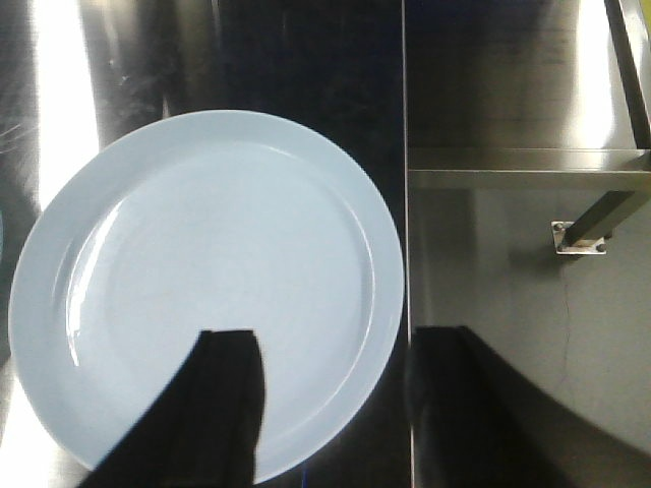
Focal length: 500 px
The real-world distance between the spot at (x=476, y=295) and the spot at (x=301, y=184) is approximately 83.6 centimetres.
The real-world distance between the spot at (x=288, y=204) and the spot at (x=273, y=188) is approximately 1.3 centimetres.
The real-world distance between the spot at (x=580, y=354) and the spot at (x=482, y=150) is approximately 50.1 centimetres.
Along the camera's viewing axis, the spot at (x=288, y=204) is 27.3 centimetres out.
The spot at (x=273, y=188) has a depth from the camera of 27.7 centimetres.
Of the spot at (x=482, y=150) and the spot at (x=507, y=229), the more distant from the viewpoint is the spot at (x=507, y=229).
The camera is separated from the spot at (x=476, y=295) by 103.3 centimetres.
